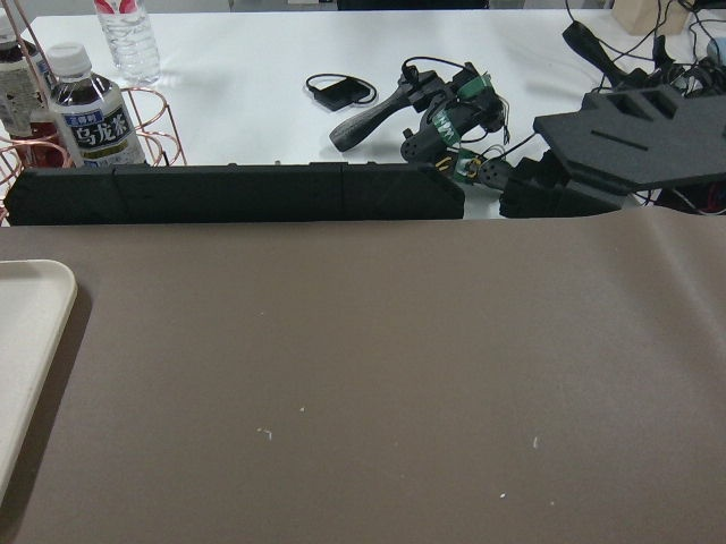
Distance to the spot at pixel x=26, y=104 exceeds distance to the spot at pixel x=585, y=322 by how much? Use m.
0.130
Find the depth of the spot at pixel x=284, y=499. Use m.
0.305
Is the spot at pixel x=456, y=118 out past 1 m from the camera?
no
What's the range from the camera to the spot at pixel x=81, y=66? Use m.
0.480
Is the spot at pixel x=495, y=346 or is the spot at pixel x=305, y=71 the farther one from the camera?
spot at pixel x=305, y=71
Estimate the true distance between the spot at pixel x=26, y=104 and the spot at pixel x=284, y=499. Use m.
0.462
